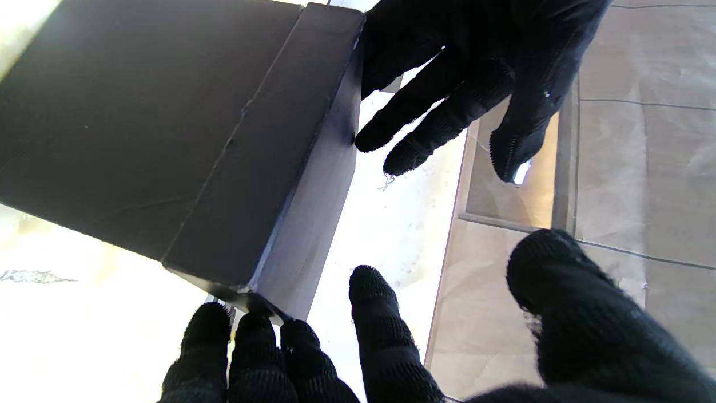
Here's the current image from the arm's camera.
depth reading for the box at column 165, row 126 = 5.4 inches
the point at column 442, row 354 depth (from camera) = 16.2 inches
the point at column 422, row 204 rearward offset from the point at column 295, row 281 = 13.9 inches
